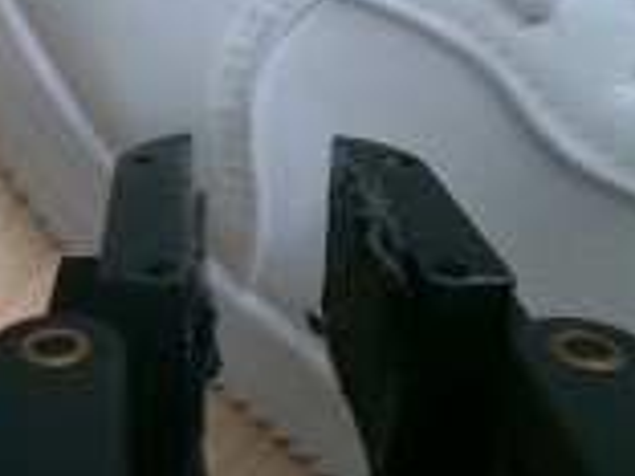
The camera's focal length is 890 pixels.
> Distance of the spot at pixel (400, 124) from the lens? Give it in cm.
About 11.9 centimetres.
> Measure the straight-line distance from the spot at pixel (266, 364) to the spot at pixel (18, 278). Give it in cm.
About 4.7 centimetres.
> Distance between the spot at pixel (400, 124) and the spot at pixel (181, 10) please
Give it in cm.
About 3.5 centimetres.
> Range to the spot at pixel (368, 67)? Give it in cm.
About 11.9 centimetres.
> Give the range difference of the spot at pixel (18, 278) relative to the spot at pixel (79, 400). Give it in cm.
About 8.3 centimetres.
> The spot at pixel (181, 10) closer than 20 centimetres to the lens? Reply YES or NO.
YES.
